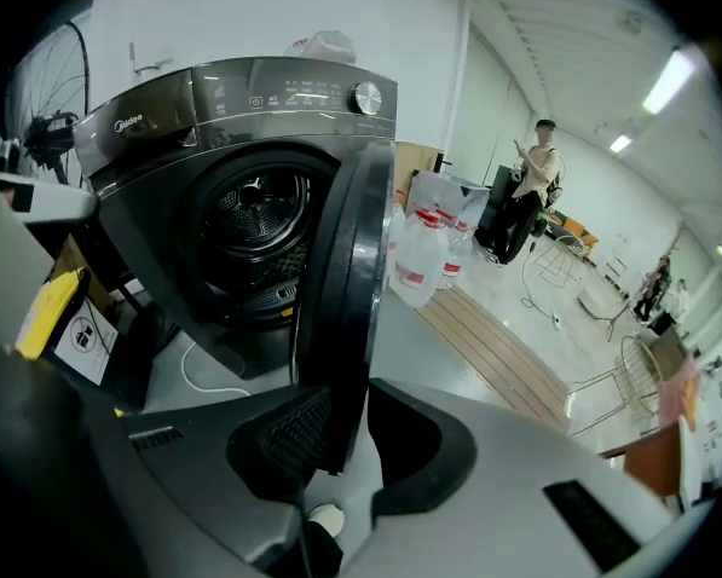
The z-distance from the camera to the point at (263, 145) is 22 centimeters.
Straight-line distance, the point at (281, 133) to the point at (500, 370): 125 centimeters.
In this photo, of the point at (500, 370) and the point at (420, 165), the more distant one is the point at (420, 165).
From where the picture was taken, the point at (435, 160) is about 136 centimeters away.
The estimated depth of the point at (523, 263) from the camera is 197 centimeters.
